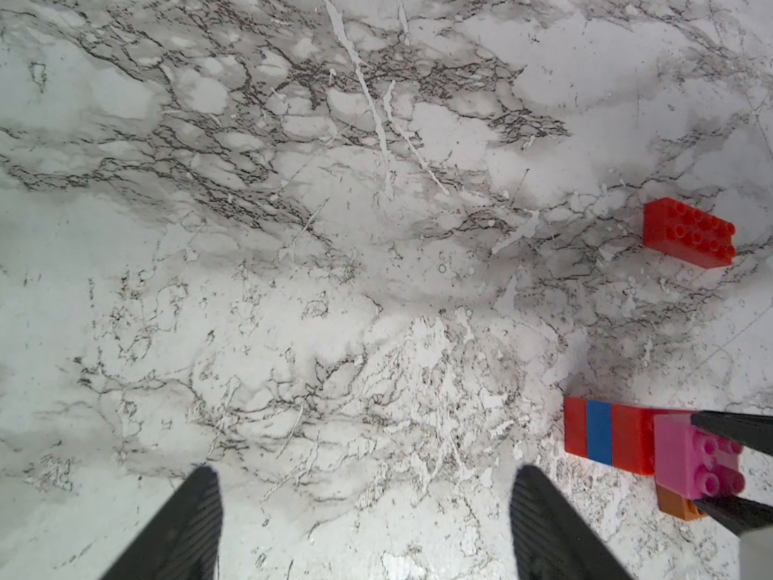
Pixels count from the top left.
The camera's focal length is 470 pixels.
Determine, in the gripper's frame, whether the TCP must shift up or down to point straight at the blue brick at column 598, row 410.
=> Down.
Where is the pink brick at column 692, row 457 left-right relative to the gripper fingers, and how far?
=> 0.151 m right.
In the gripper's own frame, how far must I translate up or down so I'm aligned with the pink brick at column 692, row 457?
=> 0.097 m down.
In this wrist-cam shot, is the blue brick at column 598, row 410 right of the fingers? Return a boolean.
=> True
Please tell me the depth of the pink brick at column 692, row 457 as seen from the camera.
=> ~0.213 m.
